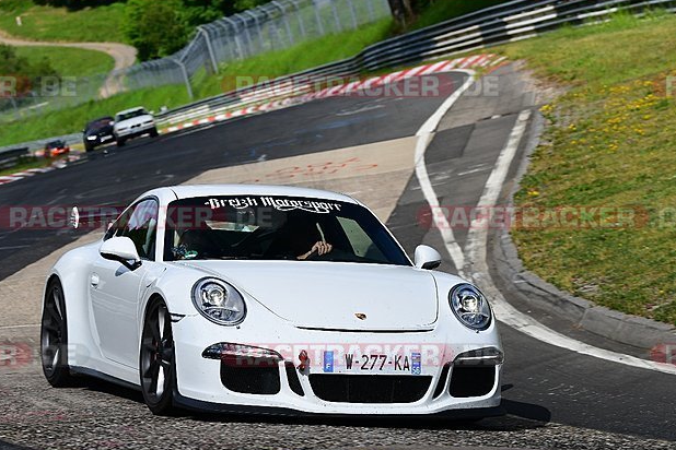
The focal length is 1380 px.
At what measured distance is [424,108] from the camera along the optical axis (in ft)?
93.6

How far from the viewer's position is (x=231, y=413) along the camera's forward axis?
23.3 ft

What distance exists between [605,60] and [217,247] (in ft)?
62.5

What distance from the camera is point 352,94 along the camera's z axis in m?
36.9

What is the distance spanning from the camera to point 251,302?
731 centimetres

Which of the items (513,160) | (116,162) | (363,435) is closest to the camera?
(363,435)

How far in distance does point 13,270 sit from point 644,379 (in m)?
9.59

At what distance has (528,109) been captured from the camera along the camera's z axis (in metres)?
24.3

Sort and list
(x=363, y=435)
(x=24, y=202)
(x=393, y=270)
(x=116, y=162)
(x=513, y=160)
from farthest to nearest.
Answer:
1. (x=116, y=162)
2. (x=24, y=202)
3. (x=513, y=160)
4. (x=393, y=270)
5. (x=363, y=435)

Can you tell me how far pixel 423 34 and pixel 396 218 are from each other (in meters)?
25.0

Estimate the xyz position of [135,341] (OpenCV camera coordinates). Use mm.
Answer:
(-1172, 673, 7979)

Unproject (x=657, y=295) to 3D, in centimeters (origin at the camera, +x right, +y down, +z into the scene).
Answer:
(266, 59, 1144)

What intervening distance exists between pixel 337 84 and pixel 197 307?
4034cm

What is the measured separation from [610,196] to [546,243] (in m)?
1.73

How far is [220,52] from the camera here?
6880 cm

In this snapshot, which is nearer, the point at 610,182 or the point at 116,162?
the point at 610,182

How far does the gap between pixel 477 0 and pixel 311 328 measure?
144 feet

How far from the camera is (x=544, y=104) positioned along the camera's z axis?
79.9 ft

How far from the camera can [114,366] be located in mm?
8378

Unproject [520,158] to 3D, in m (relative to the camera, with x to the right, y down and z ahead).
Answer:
(2.64, -0.96, 19.95)

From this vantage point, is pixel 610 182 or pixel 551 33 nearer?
pixel 610 182

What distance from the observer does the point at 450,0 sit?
5201 centimetres
